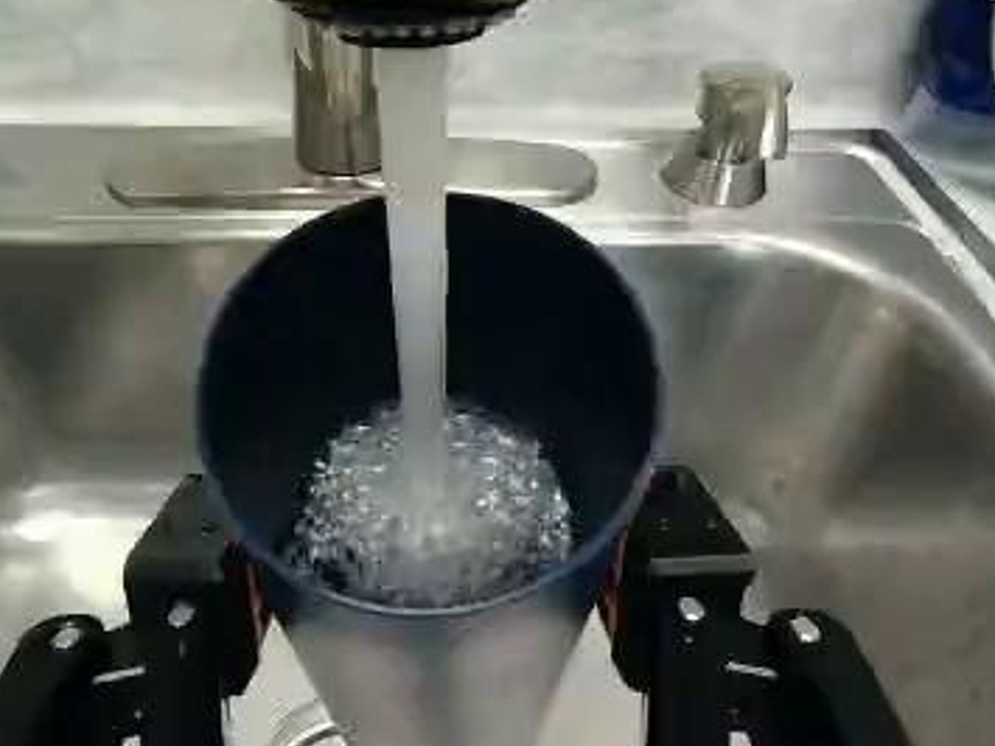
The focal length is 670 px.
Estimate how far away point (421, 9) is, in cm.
9.5
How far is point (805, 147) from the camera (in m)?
0.387
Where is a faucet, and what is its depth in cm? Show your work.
Pixel: (744, 99)
Edge pixels: (699, 122), (782, 155)
Apparent size = √((782 - 699)² + (155 - 122)²) = 89 px
Real size ≈ 4.3 cm
Distance from the camera = focal length × real size / apparent size = 670 × 4.3 / 89 = 32.4 cm
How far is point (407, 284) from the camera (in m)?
0.130
